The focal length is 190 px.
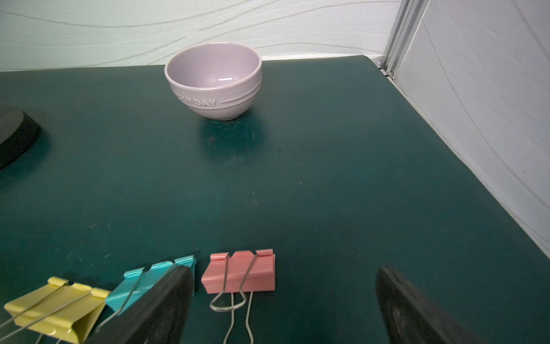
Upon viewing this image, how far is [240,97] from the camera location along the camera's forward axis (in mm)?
237

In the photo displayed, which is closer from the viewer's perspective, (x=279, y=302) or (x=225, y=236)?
(x=279, y=302)

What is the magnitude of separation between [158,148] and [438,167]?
361mm

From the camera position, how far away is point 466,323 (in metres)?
0.148

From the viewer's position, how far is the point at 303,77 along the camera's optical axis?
373 millimetres

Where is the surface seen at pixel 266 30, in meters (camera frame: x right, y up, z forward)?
(-0.023, 0.245, 0.369)

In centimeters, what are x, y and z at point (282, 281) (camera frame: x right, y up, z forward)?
(0.3, -8.8, 16.1)

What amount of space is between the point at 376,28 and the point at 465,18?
147mm

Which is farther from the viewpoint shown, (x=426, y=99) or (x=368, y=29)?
(x=368, y=29)

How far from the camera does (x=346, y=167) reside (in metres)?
0.239

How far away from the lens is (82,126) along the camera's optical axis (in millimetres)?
272

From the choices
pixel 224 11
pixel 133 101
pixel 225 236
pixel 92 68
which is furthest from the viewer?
pixel 92 68

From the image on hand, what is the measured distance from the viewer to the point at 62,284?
14.6 cm

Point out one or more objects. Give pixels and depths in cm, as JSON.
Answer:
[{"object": "lilac bowl", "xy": [214, 80], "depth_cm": 29.8}, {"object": "yellow clip", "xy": [56, 307], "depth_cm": 13.5}, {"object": "teal clip", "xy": [140, 283], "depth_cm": 14.6}, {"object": "pink clip", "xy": [238, 276], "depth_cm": 14.7}]

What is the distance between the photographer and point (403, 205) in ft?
0.686

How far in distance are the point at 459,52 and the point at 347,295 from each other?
0.362 meters

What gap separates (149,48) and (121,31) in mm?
46

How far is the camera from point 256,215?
19.6 cm
